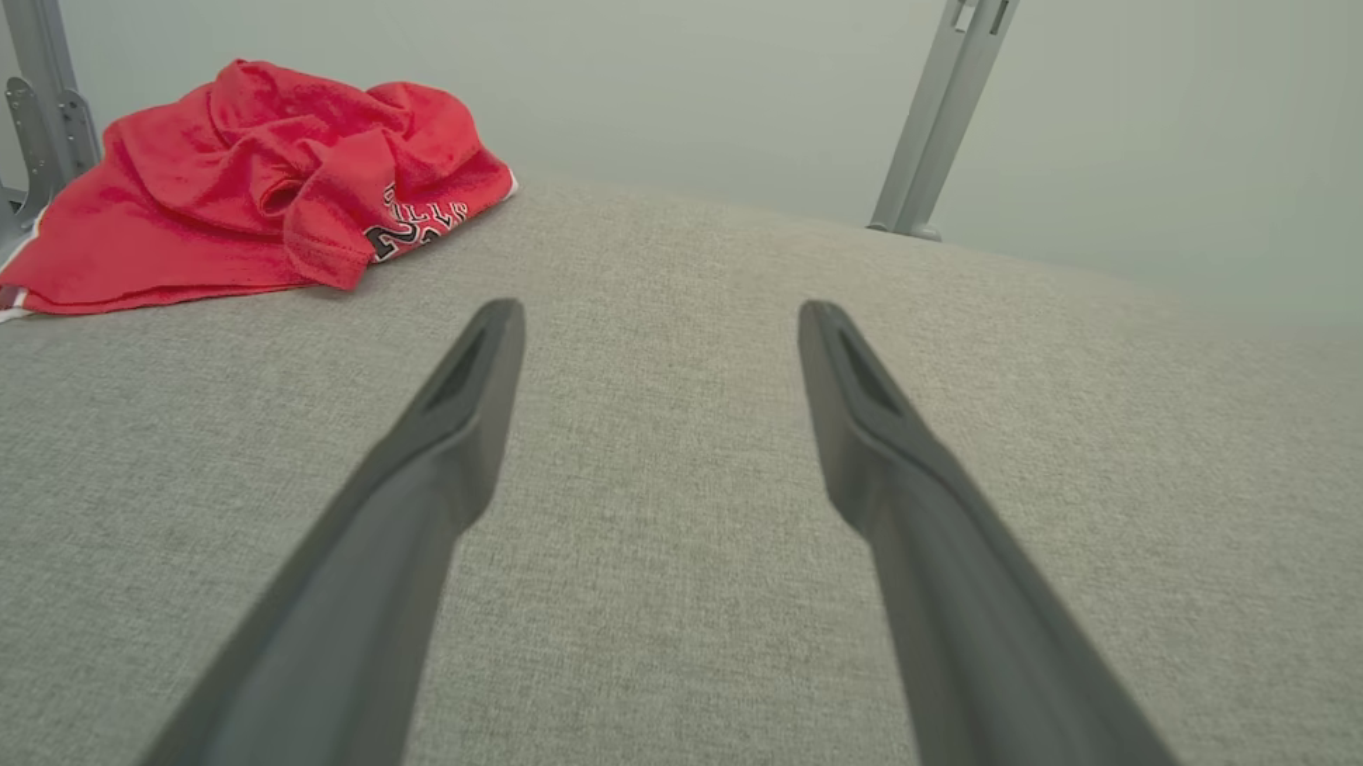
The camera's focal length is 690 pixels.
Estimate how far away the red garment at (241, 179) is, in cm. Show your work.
Real size ≈ 22.9 cm
Edges: (56, 197), (494, 156)
Size in the image = sqrt((494 - 56)^2 + (197 - 156)^2) = 440 px
Depth = focal length * real size / size in the image = 690 * 22.9 / 440 = 35.9 cm
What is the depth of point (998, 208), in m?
0.797
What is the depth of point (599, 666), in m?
0.193
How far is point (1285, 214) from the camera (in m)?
0.759
